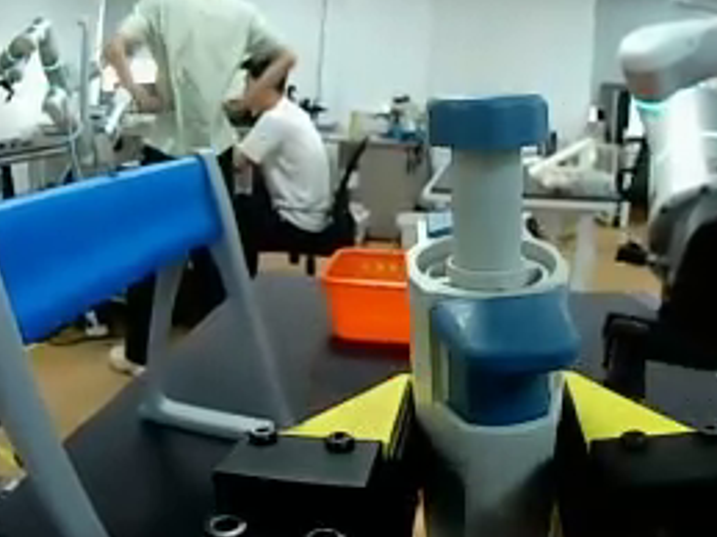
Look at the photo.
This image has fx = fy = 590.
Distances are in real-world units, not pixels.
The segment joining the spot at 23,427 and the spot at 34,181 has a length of 573cm.
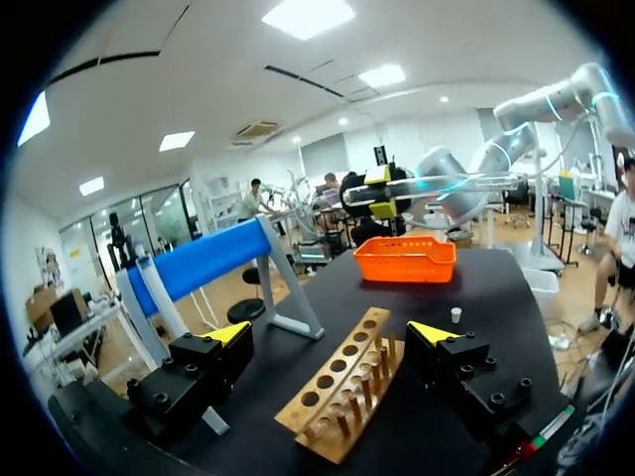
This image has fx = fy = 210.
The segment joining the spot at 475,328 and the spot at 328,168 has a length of 612cm.
